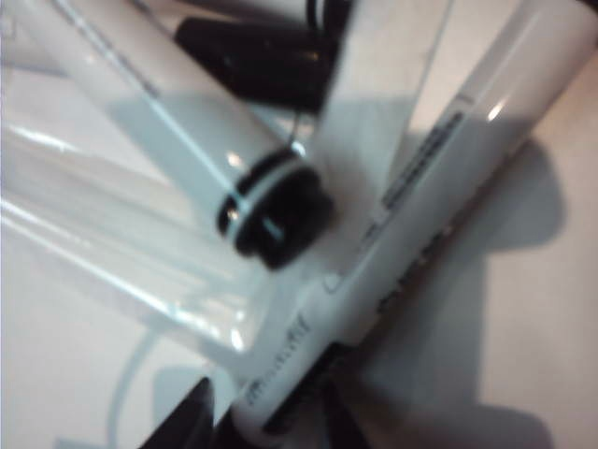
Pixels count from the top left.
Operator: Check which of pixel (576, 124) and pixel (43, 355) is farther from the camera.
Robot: Pixel (43, 355)
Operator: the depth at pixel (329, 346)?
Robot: Roughly 80 mm
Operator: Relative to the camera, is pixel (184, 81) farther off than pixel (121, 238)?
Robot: No
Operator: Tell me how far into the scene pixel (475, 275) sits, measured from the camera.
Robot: Roughly 88 mm
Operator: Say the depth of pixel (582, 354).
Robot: Roughly 86 mm
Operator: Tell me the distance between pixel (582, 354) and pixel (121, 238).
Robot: Roughly 111 mm
